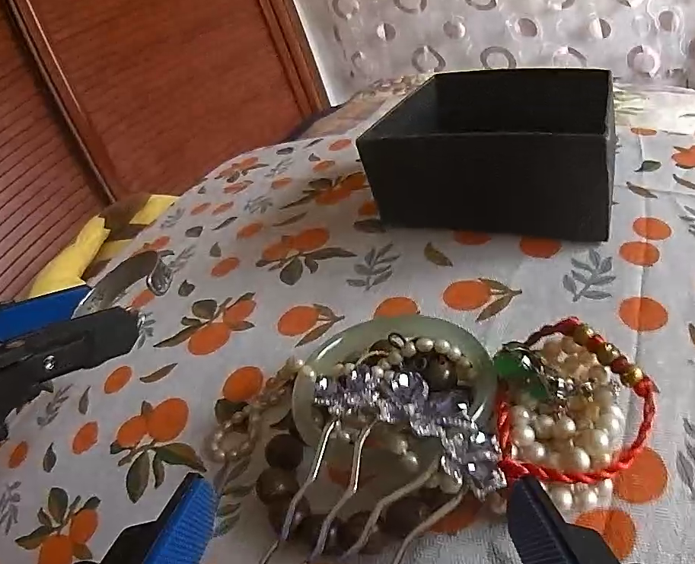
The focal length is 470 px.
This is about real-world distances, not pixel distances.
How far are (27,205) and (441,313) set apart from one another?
85.8 centimetres

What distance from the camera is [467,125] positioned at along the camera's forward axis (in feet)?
1.047

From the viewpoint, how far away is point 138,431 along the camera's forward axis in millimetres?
203

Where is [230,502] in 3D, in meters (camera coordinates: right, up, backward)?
(-0.044, -0.080, -0.156)

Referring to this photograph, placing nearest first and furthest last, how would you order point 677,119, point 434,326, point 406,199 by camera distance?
point 434,326
point 406,199
point 677,119

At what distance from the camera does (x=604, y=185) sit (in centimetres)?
18.4

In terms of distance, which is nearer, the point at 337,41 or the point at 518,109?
the point at 518,109

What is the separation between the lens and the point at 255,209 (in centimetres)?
35.9

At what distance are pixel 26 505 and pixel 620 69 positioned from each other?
2229 millimetres

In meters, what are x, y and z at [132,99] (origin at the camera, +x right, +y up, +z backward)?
(-0.459, 0.412, -0.890)

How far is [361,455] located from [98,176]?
913mm

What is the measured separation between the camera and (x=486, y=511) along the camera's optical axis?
0.410 ft

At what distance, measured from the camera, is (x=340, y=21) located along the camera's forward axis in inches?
81.54

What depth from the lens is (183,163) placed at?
1026 mm

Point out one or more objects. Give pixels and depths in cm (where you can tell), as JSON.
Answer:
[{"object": "silver hair comb", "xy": [406, 399], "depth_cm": 13.1}, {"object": "pale jade bangle", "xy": [333, 349]}, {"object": "red cord bracelet", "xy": [584, 463]}]

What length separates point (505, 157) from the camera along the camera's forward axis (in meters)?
0.203

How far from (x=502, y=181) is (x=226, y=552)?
19.6 cm

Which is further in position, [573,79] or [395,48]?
[395,48]
